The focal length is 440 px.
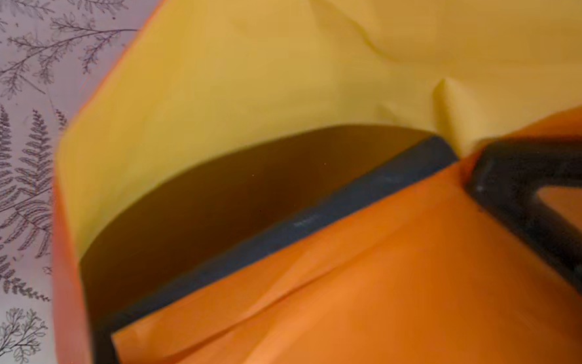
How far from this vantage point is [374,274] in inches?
4.63

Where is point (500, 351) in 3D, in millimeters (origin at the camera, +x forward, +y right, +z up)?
(119, 44, -35)

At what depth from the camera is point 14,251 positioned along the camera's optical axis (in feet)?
0.621

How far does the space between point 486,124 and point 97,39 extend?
0.632 ft

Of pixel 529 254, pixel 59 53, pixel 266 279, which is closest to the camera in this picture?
pixel 266 279

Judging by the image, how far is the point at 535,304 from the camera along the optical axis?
0.125 m

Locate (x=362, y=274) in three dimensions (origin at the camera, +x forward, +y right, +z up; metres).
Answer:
(0.116, 0.015, -0.021)

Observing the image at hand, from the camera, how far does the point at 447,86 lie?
131 millimetres

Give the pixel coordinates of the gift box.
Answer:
(214,207)

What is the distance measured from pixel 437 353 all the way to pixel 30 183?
0.608ft

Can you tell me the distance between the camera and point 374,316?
0.375 feet

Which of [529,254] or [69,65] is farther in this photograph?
[69,65]

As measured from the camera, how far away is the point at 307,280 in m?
0.110

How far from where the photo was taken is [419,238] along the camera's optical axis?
0.124 metres

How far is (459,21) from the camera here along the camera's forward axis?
11.7 centimetres

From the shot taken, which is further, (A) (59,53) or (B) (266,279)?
(A) (59,53)

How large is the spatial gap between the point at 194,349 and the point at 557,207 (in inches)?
3.55
